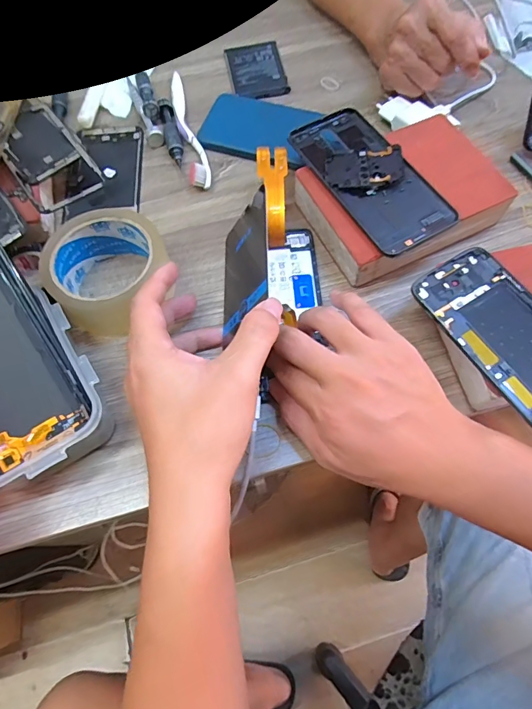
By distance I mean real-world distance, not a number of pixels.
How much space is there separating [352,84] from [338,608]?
0.960 meters

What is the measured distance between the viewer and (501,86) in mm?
487

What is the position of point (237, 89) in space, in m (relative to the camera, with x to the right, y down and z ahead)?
(-0.032, -0.300, 0.482)

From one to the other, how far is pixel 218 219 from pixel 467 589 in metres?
0.471

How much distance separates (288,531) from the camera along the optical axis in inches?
39.26

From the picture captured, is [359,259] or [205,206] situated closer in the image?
[359,259]

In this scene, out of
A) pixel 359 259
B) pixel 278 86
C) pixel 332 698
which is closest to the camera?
pixel 359 259

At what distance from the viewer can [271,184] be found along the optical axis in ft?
1.270

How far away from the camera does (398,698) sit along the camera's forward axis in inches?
19.71

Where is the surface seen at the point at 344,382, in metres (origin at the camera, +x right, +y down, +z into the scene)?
(0.050, 0.018, 0.274)

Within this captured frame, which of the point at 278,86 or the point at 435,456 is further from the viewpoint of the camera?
the point at 278,86

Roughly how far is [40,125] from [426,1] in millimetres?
384

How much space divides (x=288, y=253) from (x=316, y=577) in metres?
0.827

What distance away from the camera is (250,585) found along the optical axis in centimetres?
96.7

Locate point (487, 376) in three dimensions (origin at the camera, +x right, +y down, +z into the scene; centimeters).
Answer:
(15.5, 1.6, 29.9)

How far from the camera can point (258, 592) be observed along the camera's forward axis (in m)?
0.961

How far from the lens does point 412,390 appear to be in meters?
0.277

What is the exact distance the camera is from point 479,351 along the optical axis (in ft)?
1.020

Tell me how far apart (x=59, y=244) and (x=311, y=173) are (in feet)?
0.733

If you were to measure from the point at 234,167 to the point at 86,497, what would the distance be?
340 millimetres

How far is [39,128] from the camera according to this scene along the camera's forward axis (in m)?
0.416

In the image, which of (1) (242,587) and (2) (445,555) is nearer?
(2) (445,555)

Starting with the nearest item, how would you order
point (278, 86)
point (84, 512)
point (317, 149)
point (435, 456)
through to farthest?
point (435, 456) < point (84, 512) < point (317, 149) < point (278, 86)
